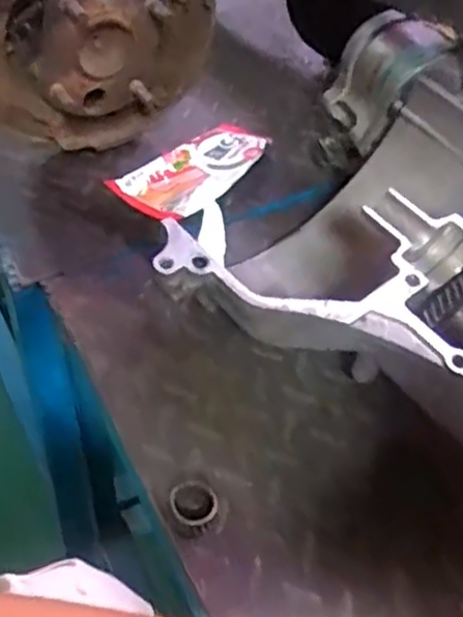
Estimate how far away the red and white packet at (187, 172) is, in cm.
70.9
